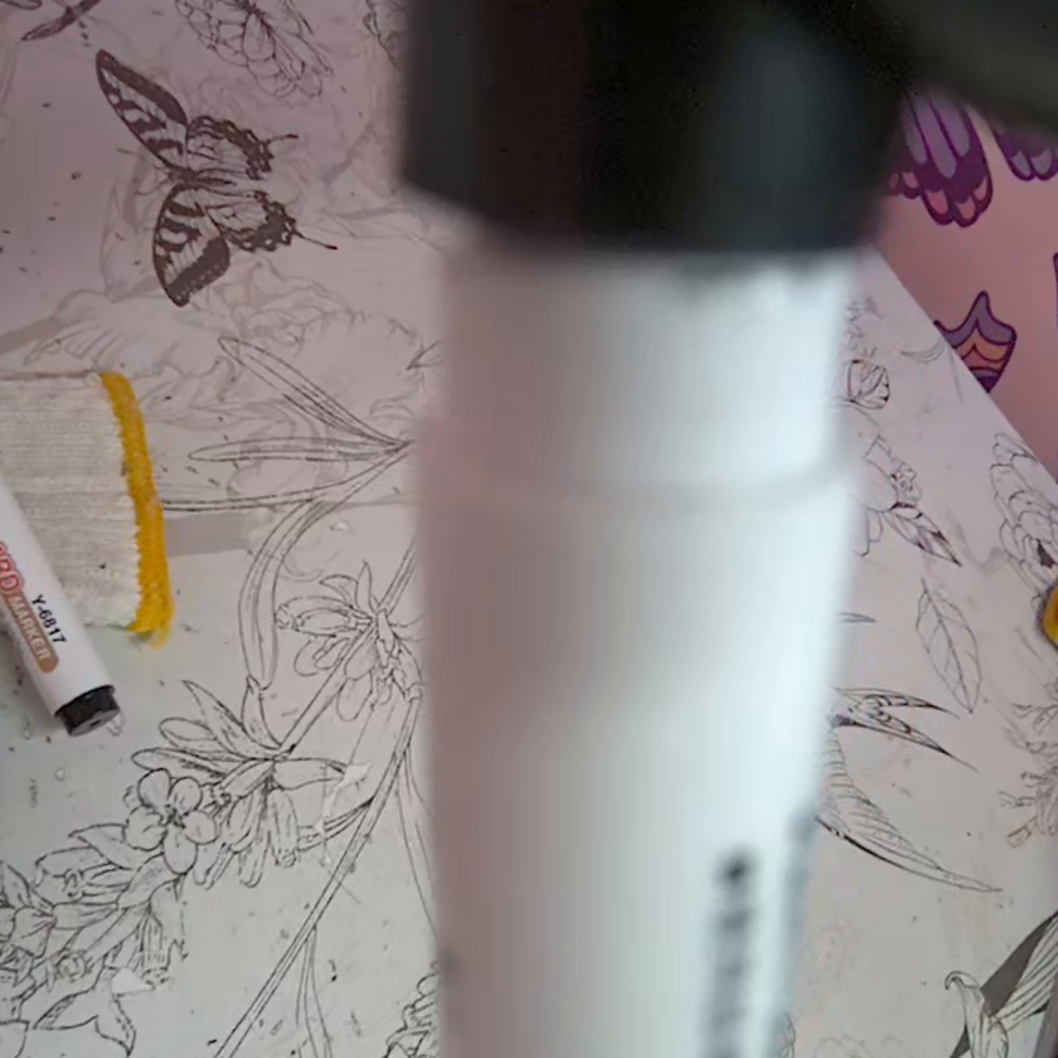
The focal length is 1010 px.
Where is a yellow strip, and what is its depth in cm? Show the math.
Location: (126, 405)
Endpoints: (124, 377), (154, 642)
Apparent span = sqrt((154 - 124)^2 + (642 - 377)^2) = 267 px
Physical span ≈ 6.8 cm
Distance = focal length * physical span / apparent span = 1010 * 6.8 / 267 = 25.7 cm
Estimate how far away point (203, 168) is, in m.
0.329
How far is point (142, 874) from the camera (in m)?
0.234
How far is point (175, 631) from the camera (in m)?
0.262
